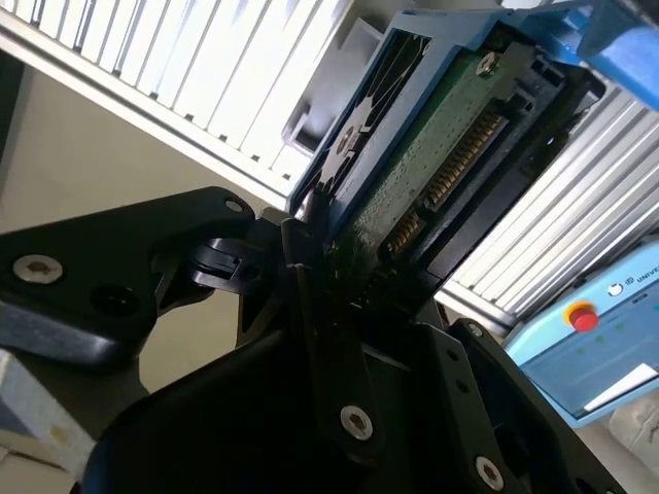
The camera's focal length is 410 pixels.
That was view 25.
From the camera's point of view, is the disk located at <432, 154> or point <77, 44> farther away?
point <77, 44>
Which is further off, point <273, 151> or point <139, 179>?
point <139, 179>
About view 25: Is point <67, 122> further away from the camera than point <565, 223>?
yes
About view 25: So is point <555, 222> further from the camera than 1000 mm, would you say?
no
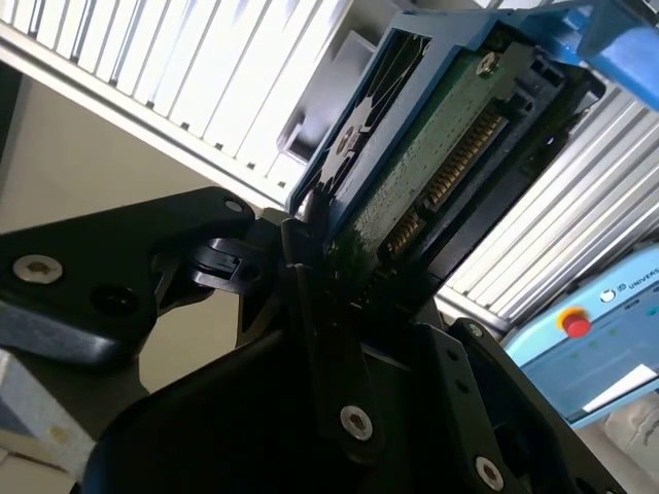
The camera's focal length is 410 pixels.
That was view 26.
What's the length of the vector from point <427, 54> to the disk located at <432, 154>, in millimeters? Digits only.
41
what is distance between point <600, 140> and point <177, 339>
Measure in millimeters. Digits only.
1614
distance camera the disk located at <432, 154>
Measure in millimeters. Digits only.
101
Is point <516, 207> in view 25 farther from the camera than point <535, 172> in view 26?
yes
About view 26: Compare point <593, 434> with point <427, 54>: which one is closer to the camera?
point <427, 54>
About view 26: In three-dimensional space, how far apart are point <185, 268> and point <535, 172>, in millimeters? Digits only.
87
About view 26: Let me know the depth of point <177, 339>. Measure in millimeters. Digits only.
1669
